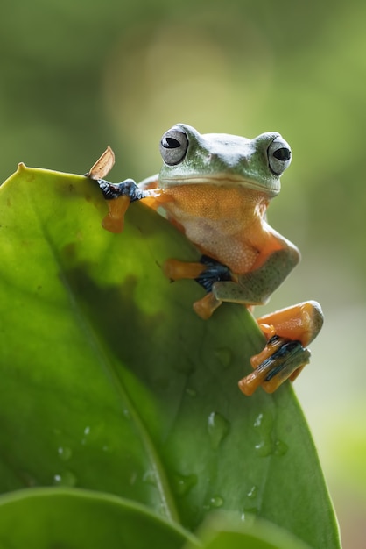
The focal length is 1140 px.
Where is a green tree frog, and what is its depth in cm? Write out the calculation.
Location: (229, 234)
Endpoints: (174, 126), (298, 374)
Size in the image = √((298 − 174)² + (374 − 126)²) = 277 px
Physical size ≈ 4.9 cm
Distance from the camera = focal length × physical size ÷ size in the image = 1140 × 4.9 ÷ 277 = 20.2 cm
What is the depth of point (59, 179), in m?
0.160
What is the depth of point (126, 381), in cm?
16.4
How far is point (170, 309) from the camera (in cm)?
16.7
